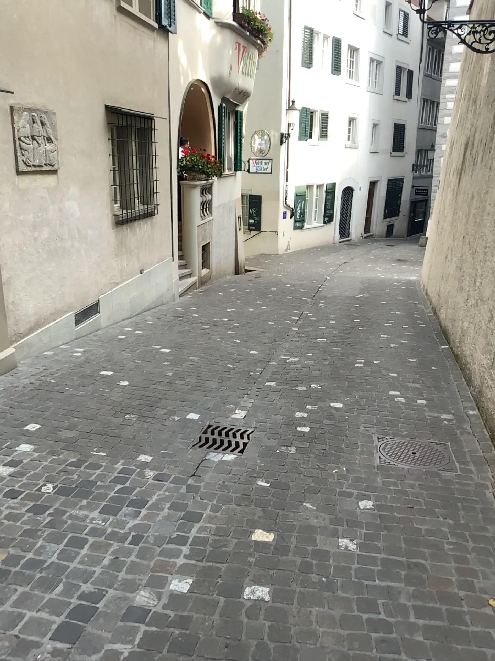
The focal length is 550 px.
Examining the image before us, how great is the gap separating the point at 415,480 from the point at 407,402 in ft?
4.56

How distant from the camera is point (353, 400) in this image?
4.70 metres

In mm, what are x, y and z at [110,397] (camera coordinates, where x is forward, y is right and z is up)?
(4531, -1120, -613)

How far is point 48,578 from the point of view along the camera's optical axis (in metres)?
2.30

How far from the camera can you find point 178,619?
2.11 metres

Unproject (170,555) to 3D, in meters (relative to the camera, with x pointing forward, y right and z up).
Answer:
(2.52, -0.35, -1.06)

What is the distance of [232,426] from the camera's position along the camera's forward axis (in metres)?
4.13

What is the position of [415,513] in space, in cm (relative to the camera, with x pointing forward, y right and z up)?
(295, 91, -102)

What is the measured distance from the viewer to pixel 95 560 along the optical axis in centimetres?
244

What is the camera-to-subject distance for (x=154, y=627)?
2.06 meters

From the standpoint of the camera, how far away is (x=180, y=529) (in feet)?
8.96

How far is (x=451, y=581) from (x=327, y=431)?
1.75 meters

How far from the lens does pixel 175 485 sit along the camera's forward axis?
3178 millimetres

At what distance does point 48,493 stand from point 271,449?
1.46 metres

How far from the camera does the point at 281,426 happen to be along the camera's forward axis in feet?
13.6

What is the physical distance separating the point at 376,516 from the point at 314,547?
0.48 m

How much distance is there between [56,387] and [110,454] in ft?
4.60

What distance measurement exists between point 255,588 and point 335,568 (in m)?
0.39
